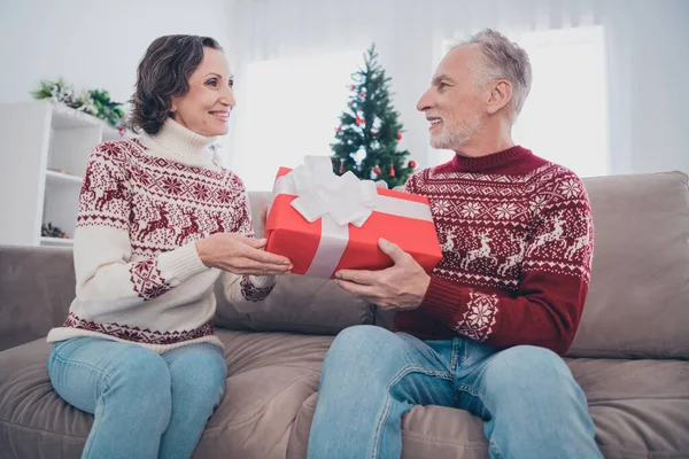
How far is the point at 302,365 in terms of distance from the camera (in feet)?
3.97

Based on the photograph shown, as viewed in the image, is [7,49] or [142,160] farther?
[7,49]

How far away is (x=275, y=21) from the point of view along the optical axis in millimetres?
5062

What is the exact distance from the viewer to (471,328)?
91 centimetres

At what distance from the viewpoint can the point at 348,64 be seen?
474cm

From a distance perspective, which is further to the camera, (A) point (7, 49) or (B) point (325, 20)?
(B) point (325, 20)

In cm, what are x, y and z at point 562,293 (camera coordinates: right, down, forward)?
(41, 12, 92)

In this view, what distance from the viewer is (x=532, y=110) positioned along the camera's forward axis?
414cm

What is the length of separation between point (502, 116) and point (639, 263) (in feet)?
1.71

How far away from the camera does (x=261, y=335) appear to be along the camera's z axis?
4.92 feet

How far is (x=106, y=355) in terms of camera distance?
0.93 metres

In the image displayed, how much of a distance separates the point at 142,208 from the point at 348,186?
50 cm

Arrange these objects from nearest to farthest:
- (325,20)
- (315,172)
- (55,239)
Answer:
(315,172)
(55,239)
(325,20)

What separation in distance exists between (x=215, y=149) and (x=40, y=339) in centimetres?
319

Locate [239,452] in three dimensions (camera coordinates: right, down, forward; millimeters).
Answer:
(-192, 407, 888)

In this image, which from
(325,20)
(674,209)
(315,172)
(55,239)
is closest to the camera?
(315,172)

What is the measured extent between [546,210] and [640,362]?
1.67ft

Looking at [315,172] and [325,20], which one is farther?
[325,20]

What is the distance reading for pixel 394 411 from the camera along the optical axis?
2.67ft

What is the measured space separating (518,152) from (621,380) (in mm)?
557

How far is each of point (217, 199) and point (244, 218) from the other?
0.34ft

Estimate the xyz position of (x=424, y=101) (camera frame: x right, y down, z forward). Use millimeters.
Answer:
(210, -336, 1279)

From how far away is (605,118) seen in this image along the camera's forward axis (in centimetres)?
402
